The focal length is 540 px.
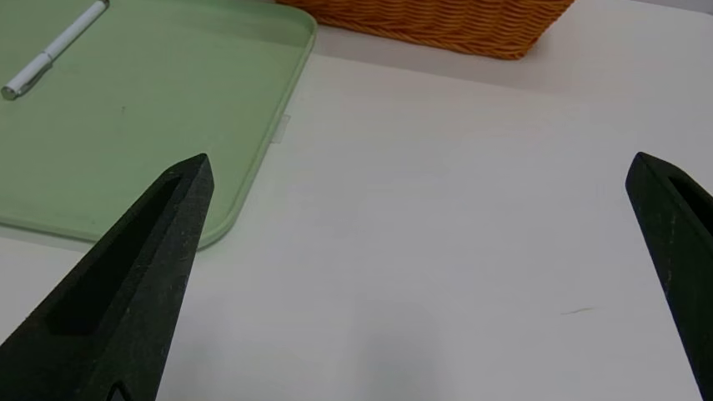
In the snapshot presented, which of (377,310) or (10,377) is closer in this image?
(10,377)

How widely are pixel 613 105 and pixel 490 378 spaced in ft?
0.912

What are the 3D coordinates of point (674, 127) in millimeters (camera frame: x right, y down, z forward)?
(251, -58, 419)

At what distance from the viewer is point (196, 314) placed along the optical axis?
0.269m

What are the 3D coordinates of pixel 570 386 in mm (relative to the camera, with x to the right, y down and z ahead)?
(104, 90, 259)

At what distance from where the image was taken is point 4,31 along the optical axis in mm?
421

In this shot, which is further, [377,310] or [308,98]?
[308,98]

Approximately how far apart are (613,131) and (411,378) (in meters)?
0.266

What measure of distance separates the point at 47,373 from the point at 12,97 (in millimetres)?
361

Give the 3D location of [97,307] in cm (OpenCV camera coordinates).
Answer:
(-4.1, 1.7, 8.7)

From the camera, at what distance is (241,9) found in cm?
46.7

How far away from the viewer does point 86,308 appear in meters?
0.085

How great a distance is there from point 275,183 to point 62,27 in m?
0.240

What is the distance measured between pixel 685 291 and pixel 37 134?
0.363 meters

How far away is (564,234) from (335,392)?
6.79 inches

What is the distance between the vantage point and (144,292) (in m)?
0.088

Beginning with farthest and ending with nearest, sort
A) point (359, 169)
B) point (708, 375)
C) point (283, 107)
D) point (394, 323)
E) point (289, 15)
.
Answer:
point (289, 15), point (283, 107), point (359, 169), point (394, 323), point (708, 375)

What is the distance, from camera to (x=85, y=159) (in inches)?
13.13

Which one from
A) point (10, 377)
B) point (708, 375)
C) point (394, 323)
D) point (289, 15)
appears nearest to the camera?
point (10, 377)

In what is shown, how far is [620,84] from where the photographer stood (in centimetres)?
45.5

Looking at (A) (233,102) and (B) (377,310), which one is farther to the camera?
(A) (233,102)

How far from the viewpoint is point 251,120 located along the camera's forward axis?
0.374 m

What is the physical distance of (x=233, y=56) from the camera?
0.424 meters
